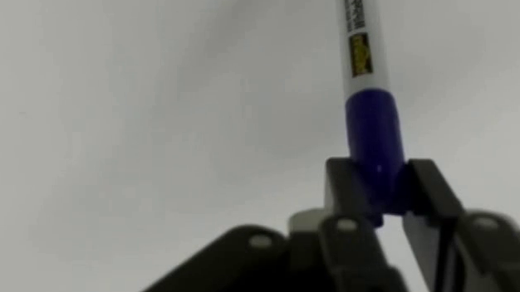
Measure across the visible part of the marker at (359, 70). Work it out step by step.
Actual span ≈ 1.3 cm
Edge pixels: (343, 73), (385, 67)
Span in the image = √((385 - 343)² + (73 - 67)²) = 42 px
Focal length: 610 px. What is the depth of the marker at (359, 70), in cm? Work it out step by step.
Distance from the camera = focal length × actual span / span in the image = 610 × 1.3 / 42 = 18.9 cm
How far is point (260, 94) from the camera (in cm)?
35.3
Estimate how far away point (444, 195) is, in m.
0.144
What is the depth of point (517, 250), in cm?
12.0
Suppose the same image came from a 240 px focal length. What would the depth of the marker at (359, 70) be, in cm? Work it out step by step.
Distance from the camera = focal length × actual span / span in the image = 240 × 1.3 / 42 = 7.4 cm
